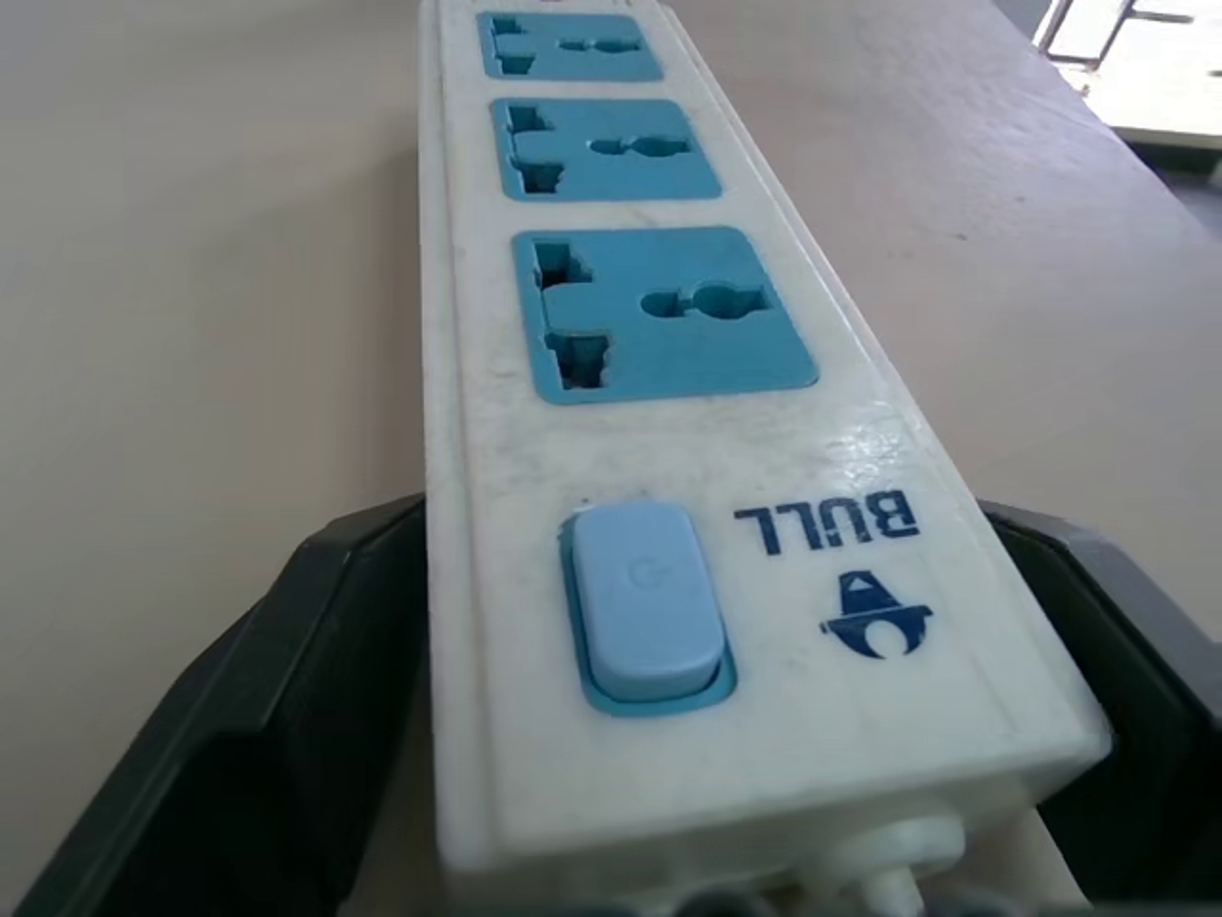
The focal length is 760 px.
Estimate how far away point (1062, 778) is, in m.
0.064
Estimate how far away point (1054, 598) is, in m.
0.074
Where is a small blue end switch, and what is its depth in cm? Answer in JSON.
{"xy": [655, 635], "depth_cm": 6.2}
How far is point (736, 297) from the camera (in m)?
0.098
